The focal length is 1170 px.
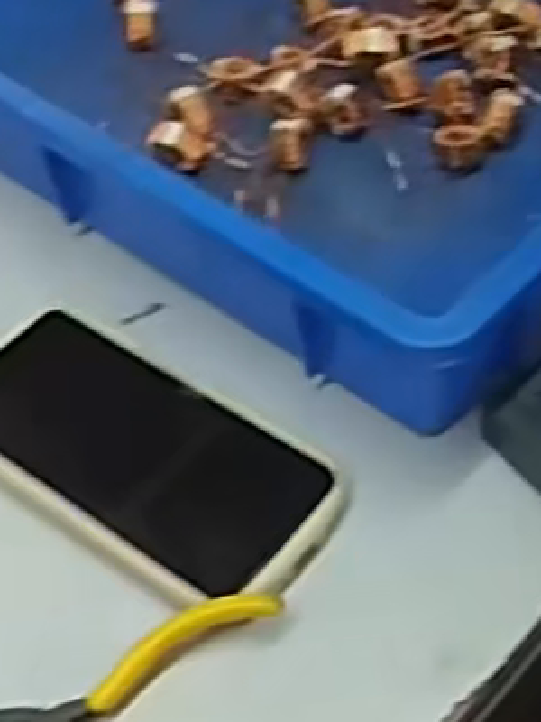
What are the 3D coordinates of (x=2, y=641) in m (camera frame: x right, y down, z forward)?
(-0.096, 0.101, 0.427)

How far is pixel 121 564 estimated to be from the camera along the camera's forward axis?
0.440 meters

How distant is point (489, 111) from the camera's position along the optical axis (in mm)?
554

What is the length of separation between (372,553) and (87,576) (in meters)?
0.106

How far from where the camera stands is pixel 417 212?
1.806 ft

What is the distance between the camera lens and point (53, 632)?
1.395 ft

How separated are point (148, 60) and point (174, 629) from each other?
0.352m

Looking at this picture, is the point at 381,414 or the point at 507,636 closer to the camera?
the point at 507,636

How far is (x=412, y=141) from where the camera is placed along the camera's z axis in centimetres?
55.7

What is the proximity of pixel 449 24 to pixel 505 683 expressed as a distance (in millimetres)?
340

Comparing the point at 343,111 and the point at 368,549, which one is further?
the point at 343,111

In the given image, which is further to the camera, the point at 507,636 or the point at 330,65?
the point at 330,65

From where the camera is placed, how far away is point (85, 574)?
440mm

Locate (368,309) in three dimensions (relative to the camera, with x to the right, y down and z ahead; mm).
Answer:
(36, -19, 421)

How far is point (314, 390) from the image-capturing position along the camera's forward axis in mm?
489

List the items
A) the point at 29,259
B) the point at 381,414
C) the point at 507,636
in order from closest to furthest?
the point at 507,636 < the point at 381,414 < the point at 29,259

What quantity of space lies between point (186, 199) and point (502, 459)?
0.163 m

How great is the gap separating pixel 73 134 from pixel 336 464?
0.178 m

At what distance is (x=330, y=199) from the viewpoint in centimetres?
55.2

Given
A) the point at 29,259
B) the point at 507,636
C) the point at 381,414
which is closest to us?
the point at 507,636

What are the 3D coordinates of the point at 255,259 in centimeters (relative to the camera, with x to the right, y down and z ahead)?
(-0.6, -4.0, 45.7)

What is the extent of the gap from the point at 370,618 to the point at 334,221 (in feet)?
0.667

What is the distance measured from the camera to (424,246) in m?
0.541
